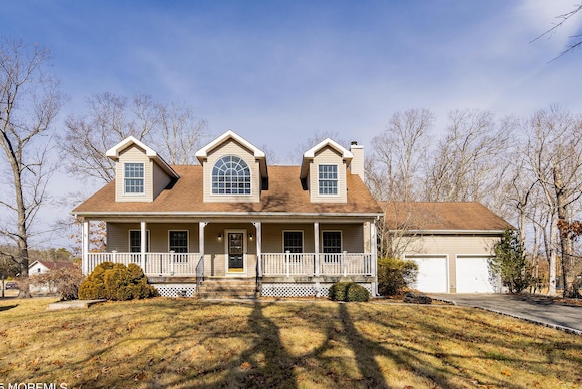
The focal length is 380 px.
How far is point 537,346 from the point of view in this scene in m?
8.61

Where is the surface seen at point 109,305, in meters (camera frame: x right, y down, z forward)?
(-6.03, 3.68, 12.48)

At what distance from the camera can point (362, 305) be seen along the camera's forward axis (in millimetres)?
12898

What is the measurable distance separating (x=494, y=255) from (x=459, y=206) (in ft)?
12.5

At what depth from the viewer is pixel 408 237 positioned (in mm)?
19801

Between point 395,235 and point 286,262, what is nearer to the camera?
point 286,262

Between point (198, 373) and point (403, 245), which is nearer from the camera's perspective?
point (198, 373)

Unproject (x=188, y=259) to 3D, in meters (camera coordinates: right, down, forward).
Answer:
(-4.31, 2.73, 15.84)

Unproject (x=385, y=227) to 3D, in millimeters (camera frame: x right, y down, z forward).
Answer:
(4981, 1726, 19947)

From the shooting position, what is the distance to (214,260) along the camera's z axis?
676 inches

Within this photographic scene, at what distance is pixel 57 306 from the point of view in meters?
12.3

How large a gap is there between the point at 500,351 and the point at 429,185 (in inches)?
1046

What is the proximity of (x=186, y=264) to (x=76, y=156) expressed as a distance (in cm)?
1794

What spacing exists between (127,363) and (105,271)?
298 inches

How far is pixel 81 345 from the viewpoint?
8037 millimetres

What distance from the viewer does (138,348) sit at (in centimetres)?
784

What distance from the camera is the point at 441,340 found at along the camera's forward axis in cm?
879

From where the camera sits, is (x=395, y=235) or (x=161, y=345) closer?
(x=161, y=345)

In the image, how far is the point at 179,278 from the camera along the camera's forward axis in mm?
14999

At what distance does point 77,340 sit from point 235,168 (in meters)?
9.84

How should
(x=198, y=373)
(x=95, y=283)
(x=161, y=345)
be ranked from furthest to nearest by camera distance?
(x=95, y=283) → (x=161, y=345) → (x=198, y=373)

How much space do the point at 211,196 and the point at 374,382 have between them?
1176 centimetres

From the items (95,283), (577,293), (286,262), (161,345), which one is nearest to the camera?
(161,345)
